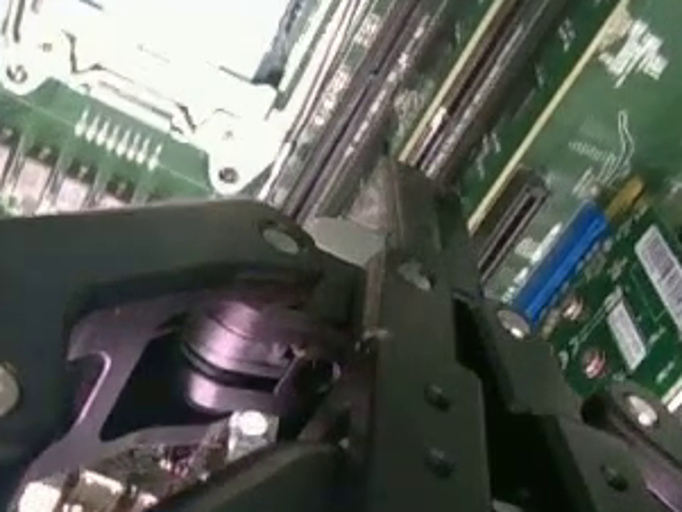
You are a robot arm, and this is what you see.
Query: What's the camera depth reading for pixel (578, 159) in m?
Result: 0.223 meters
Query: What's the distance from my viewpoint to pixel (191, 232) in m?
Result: 0.110 meters
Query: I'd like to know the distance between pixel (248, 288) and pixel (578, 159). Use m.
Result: 0.135 meters
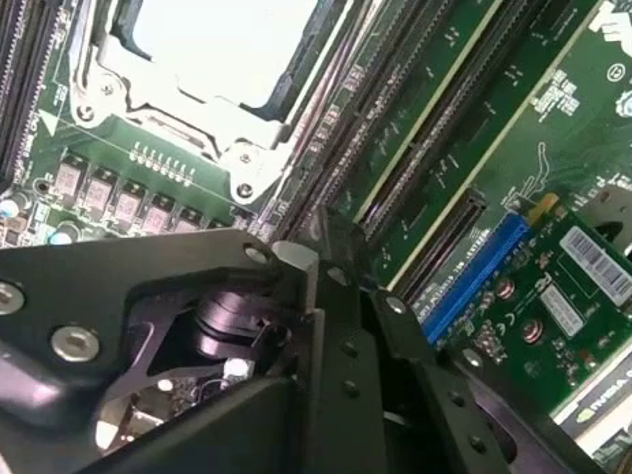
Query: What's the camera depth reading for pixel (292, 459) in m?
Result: 0.069 meters
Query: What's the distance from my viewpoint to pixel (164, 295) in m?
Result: 0.094 meters
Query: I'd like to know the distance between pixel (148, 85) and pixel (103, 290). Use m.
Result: 0.097 meters
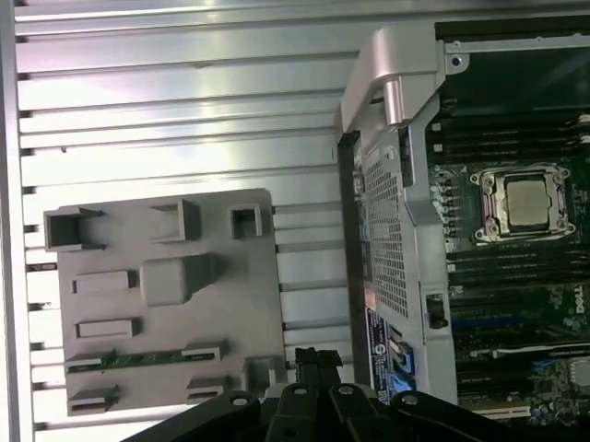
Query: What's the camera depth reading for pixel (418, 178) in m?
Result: 0.224 meters
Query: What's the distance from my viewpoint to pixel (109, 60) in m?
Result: 0.378 meters
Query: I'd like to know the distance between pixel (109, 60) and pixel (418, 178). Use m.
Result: 0.342 meters
